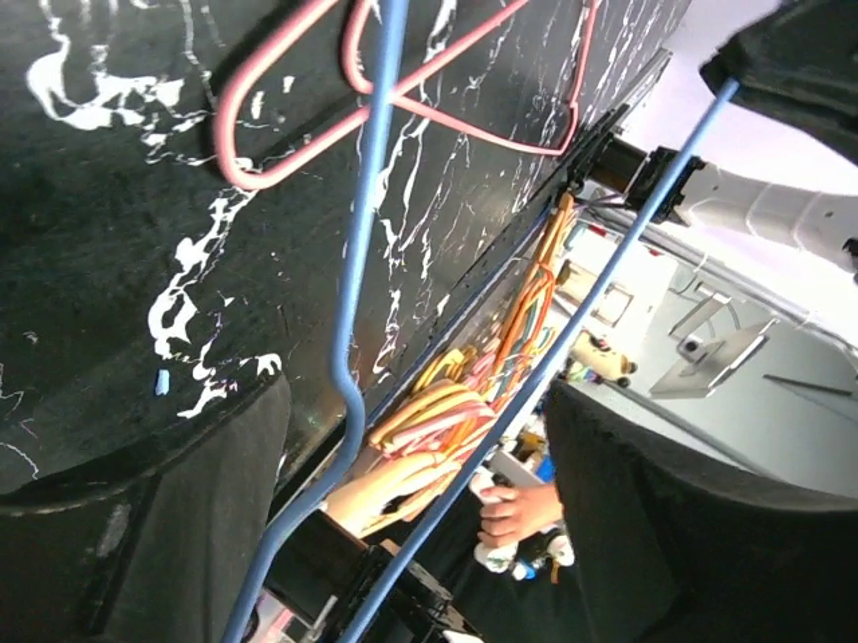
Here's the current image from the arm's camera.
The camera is ninety-six millimetres above the tabletop.
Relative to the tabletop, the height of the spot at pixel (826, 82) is one hundred twenty-two millimetres.
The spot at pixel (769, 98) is one hundred twelve millimetres above the tabletop.
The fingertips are seventy millimetres off the tabletop.
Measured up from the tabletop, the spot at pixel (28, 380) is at zero millimetres.
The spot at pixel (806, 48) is one hundred eleven millimetres above the tabletop.
